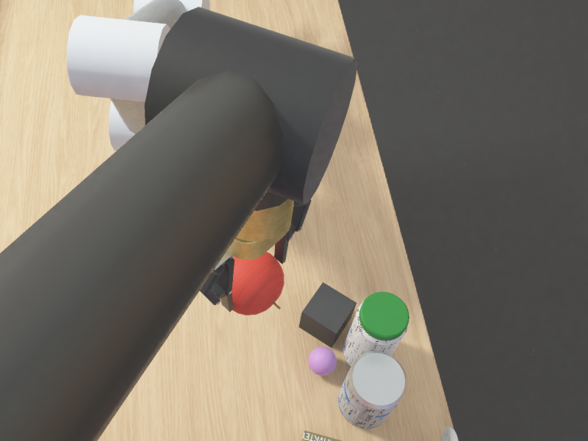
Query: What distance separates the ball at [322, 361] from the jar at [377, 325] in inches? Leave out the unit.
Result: 4.7
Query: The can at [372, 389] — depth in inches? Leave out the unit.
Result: 28.9
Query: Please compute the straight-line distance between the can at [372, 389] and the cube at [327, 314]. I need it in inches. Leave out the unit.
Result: 5.5
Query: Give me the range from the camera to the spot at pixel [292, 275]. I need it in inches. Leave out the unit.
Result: 36.7
